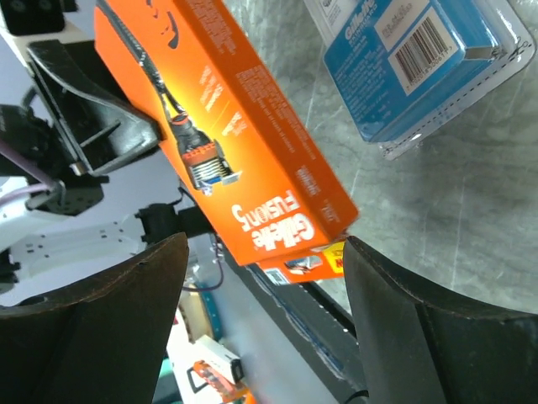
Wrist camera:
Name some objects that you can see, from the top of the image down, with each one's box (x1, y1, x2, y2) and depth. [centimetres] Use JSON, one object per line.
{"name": "blue Gillette blister pack", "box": [324, 0, 502, 142], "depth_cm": 17.6}
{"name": "white box", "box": [193, 335, 244, 384], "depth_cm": 75.9}

